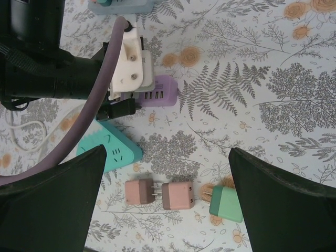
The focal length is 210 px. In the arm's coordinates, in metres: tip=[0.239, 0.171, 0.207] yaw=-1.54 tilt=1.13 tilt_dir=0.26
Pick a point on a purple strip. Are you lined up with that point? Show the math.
Purple strip: pixel (160, 92)
Going straight down, the gripper lands at: (224, 161)
Gap right in the image ≈ -0.096 m
Gap up in the image ≈ 0.118 m
Image right, in the arm's axes = (cos(yaw), sin(yaw)) = (cos(-1.54), sin(-1.54)) = (0.031, -1.000)
Image up, in the arm's axes = (-sin(yaw), cos(yaw)) = (1.000, 0.031)
Move = gap right × image right + gap up × image up = -0.096 × (0.031, -1.000) + 0.118 × (1.000, 0.031) = (0.115, 0.100) m
Goal = tip + move = (0.239, 0.171) + (0.115, 0.100) = (0.354, 0.271) m
Distance to move = √(0.115² + 0.100²) = 0.152 m
Lined up (within 0.02 m)? 0.152 ≥ 0.02, so no
